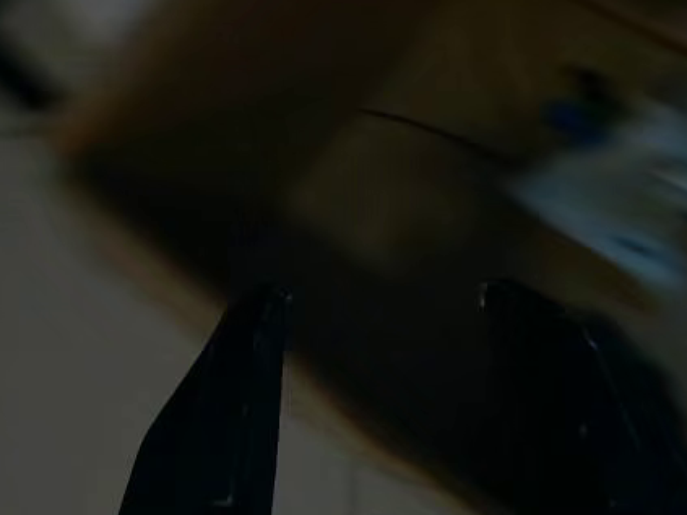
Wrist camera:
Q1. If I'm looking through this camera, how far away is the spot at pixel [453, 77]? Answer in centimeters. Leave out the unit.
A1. 39.1

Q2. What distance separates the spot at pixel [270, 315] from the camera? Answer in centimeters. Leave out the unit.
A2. 9.0

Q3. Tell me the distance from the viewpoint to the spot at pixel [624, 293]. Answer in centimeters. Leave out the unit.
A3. 32.3

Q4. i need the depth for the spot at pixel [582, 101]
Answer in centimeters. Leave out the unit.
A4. 37.1

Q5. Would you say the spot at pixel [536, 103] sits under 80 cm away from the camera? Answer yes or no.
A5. yes

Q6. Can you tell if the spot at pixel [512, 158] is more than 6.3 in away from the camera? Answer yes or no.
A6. yes

